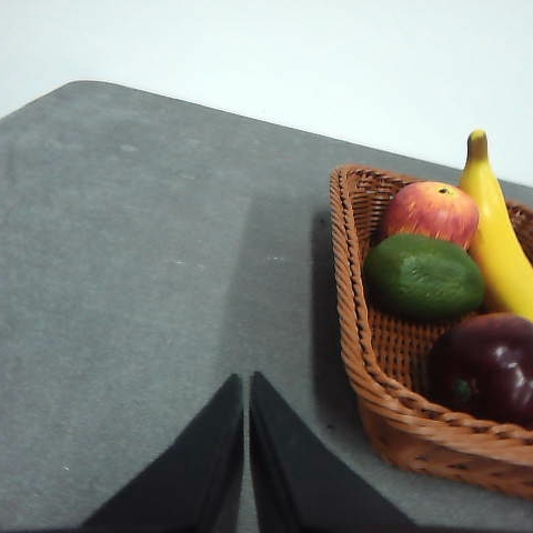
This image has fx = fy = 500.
When painting this scene from back to front, would the red-orange apple be painted after the glossy dark purple-maroon round plum?
no
Looking from the camera, on which side of the matte dark green oval fruit at 423,275 would you find the smooth yellow banana, left or right?
right
If a radar at the camera scanned the scene, which of the red-orange apple or the glossy dark purple-maroon round plum would give the longer echo delay?
the red-orange apple
If the gripper visits the smooth yellow banana and then comes home, is the homeward part of the trip rightward as seen from the wrist camera?
no
Would a rule saying the gripper must be to the right of the matte dark green oval fruit at 423,275, in the camera's view, be satisfied?
no
If you scatter-plot the objects' pixel coordinates on matplotlib's default y-up axes without inverting them, which of the matte dark green oval fruit at 423,275 or the glossy dark purple-maroon round plum is plotted higher?
the glossy dark purple-maroon round plum
